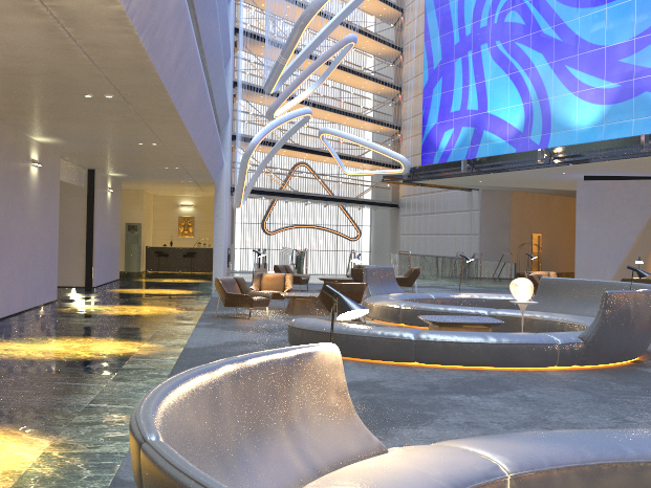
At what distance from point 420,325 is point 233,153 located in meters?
36.2

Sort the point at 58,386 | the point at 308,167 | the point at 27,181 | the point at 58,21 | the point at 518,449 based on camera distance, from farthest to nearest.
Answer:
the point at 308,167 > the point at 27,181 > the point at 58,386 > the point at 58,21 > the point at 518,449

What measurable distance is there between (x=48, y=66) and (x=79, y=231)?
1667 centimetres

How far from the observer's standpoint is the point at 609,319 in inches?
463

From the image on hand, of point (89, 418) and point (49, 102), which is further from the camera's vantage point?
point (49, 102)

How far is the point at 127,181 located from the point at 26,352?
21498 millimetres

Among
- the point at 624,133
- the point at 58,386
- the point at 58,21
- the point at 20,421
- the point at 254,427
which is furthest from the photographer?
the point at 624,133

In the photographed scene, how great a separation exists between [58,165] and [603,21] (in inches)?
754

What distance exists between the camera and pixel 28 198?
18.1 meters

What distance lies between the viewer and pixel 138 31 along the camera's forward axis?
28.6ft

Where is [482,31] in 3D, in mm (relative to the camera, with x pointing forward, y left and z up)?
(37959, -6354, 8607)

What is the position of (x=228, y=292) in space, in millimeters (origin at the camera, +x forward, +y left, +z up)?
(17659, 1863, -929)

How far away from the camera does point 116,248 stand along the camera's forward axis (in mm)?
31114

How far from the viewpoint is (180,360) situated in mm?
11442

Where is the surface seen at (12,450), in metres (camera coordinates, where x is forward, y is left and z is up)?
(6.51, 2.23, -1.47)

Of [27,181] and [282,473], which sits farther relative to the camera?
[27,181]

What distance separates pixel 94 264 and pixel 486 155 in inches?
691

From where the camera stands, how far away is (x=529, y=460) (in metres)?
5.08

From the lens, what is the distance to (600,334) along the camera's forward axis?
1173cm

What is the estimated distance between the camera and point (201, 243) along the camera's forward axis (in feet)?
143

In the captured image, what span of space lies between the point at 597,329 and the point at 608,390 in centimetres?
168

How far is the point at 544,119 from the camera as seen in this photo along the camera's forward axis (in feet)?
112

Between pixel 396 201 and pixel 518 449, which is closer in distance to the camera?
pixel 518 449
